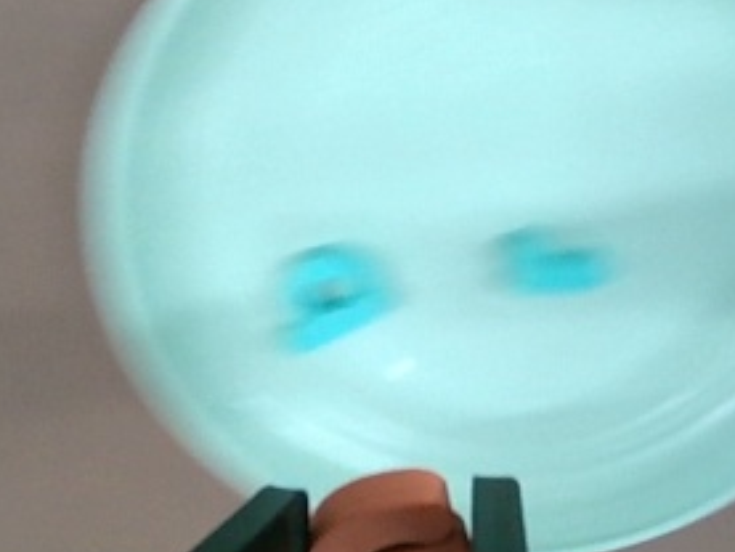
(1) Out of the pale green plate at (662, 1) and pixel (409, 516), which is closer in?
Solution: Looks like pixel (409, 516).
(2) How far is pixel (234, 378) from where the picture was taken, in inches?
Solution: It's about 11.4 in away.
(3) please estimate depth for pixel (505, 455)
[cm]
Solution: 30.1 cm or so.
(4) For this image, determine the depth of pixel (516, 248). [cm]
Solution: Close to 26.9 cm.
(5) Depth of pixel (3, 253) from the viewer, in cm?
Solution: Depth: 29.6 cm.
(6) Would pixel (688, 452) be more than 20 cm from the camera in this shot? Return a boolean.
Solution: true
